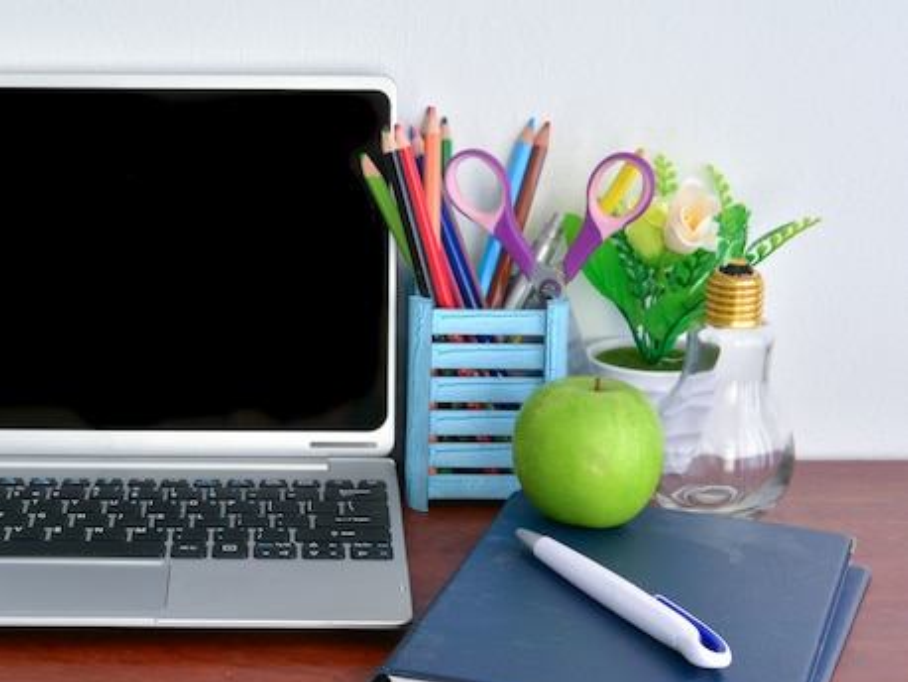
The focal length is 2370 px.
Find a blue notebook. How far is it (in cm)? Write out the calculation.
Pixel: (621, 669)
Opposite edges: (379, 669), (851, 625)
Apparent size = sqrt((851 - 379)^2 + (669 - 625)^2) = 474 px
Real size ≈ 18.6 cm
Depth = focal length * real size / apparent size = 2370 * 18.6 / 474 = 93.0 cm
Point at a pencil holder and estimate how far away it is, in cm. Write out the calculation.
Pixel: (472, 395)
Opposite edges: (425, 510), (508, 310)
Apparent size = sqrt((508 - 425)^2 + (510 - 310)^2) = 217 px
Real size ≈ 10.0 cm
Depth = focal length * real size / apparent size = 2370 * 10.0 / 217 = 109.2 cm
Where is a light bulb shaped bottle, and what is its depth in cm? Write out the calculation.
Pixel: (726, 409)
Opposite edges: (720, 512), (736, 262)
Apparent size = sqrt((736 - 720)^2 + (512 - 262)^2) = 251 px
Real size ≈ 11.3 cm
Depth = focal length * real size / apparent size = 2370 * 11.3 / 251 = 106.7 cm
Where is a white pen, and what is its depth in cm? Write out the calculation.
Pixel: (633, 603)
Opposite edges: (516, 530), (730, 663)
Apparent size = sqrt((730 - 516)^2 + (663 - 530)^2) = 252 px
Real size ≈ 10.0 cm
Depth = focal length * real size / apparent size = 2370 * 10.0 / 252 = 94.0 cm
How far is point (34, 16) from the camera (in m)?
1.12
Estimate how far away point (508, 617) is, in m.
0.95
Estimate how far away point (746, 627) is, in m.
0.94
